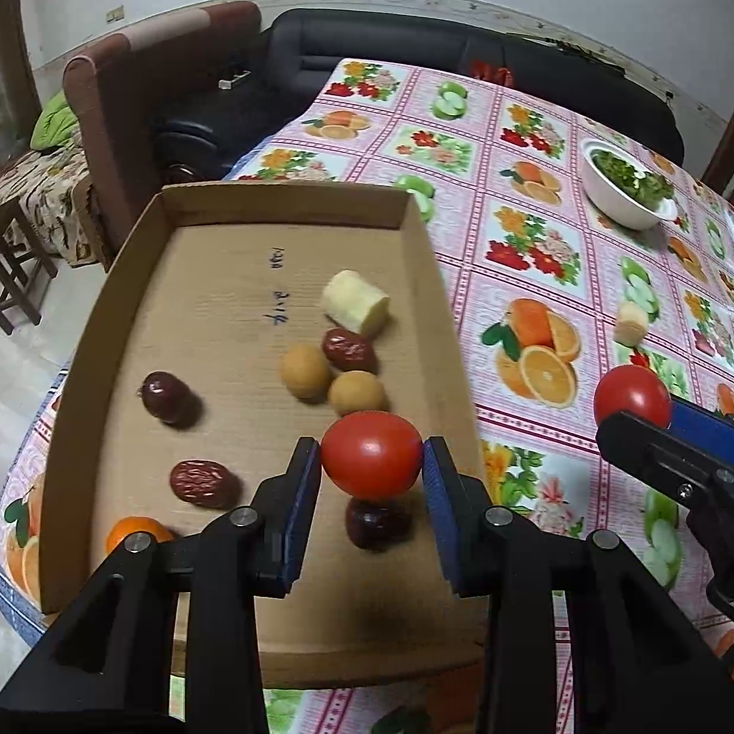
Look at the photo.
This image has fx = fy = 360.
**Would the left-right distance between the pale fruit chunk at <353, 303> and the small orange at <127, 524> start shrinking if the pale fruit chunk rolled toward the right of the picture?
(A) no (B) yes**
A

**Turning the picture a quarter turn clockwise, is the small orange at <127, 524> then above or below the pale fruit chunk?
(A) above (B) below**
A

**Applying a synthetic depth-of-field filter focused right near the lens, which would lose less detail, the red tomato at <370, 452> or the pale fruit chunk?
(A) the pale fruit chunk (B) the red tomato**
B

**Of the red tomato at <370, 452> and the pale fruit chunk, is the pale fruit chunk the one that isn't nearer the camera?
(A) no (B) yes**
B

